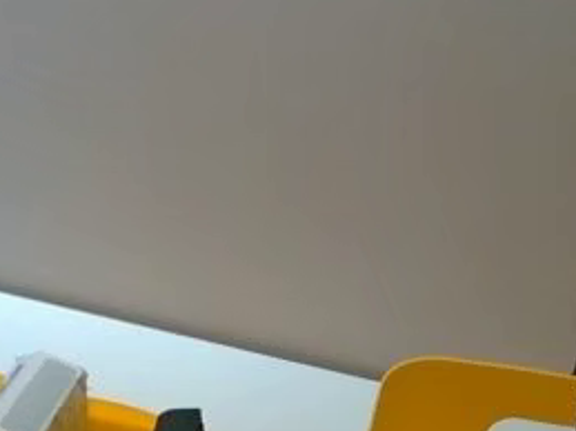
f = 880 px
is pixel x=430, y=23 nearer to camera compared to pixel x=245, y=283 yes
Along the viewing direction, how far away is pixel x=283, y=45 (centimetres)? 53.6
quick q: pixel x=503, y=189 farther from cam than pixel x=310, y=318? no
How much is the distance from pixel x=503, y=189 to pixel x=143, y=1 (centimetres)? 24.7
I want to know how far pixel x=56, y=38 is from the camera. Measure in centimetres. 58.4
